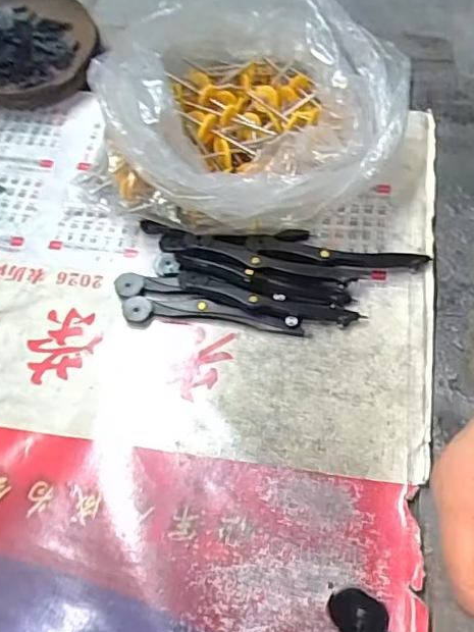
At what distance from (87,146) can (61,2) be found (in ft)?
0.435

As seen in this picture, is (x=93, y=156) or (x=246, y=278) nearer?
(x=246, y=278)

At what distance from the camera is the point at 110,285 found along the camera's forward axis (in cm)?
37.3

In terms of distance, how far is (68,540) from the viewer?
297mm

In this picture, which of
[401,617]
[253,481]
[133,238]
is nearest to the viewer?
[401,617]

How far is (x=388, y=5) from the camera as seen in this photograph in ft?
1.617

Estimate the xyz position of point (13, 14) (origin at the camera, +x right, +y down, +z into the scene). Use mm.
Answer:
(-178, -240, 471)

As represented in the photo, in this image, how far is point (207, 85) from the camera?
41.1 centimetres

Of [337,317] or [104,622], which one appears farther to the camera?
[337,317]

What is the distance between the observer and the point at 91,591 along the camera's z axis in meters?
0.284

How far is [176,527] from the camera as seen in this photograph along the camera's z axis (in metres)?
0.299

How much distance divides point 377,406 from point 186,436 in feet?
0.366

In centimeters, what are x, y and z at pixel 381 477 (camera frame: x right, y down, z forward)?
(7.9, 8.8, 30.7)

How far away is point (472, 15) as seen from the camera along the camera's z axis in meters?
0.479

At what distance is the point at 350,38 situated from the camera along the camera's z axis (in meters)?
0.378

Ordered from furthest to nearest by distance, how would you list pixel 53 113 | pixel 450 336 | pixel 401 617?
pixel 53 113, pixel 450 336, pixel 401 617

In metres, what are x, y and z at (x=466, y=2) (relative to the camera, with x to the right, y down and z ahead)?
(0.187, -0.254, 0.489)

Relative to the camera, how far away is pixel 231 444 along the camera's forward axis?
1.049 ft

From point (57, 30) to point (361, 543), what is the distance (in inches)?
17.33

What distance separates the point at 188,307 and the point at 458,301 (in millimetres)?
168

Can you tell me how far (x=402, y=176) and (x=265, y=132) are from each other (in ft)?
0.329

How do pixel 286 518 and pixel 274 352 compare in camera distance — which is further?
pixel 274 352

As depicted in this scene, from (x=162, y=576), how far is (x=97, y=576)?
0.113 ft
